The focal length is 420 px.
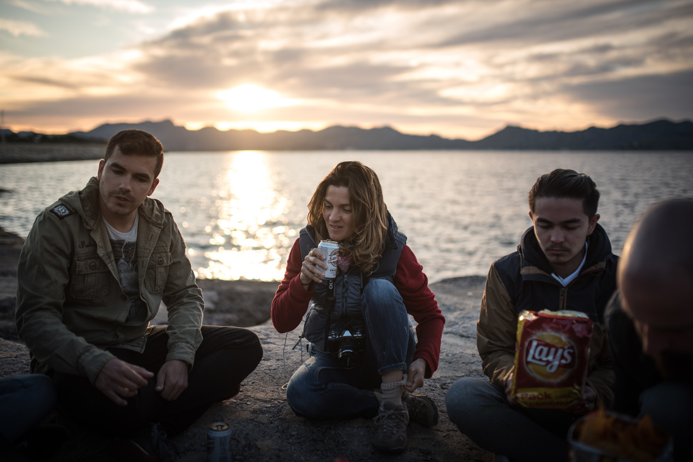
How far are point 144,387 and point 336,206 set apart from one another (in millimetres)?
1568

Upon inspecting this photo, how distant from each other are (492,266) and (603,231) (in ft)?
2.08

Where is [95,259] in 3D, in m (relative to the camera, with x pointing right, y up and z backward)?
(-1.51, -0.17, -2.52)

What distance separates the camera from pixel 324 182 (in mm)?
2945

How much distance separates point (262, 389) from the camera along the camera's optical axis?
3264 mm

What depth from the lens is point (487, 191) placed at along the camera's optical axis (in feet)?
107

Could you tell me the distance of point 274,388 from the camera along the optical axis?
3.29m

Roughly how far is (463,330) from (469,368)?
0.99 metres

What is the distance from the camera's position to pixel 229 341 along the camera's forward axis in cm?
293

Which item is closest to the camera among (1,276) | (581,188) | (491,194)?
(581,188)

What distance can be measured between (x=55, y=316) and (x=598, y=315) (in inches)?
119

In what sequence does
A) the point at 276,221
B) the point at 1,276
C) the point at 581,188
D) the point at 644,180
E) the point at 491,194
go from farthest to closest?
1. the point at 644,180
2. the point at 491,194
3. the point at 276,221
4. the point at 1,276
5. the point at 581,188

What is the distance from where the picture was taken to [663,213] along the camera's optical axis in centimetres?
135

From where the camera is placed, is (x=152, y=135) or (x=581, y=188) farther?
(x=152, y=135)

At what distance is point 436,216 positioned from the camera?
20719 mm

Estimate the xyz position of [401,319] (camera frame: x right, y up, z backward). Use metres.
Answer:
(0.34, -0.55, -2.62)

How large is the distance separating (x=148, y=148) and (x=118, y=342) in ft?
4.03

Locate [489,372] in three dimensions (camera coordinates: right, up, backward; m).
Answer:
(0.83, -0.83, -2.44)

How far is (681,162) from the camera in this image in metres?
66.0

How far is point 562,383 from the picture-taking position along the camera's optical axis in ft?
5.97

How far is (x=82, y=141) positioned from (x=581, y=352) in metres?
82.8

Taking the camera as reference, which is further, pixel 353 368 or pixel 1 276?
pixel 1 276

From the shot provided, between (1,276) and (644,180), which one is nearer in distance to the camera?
(1,276)
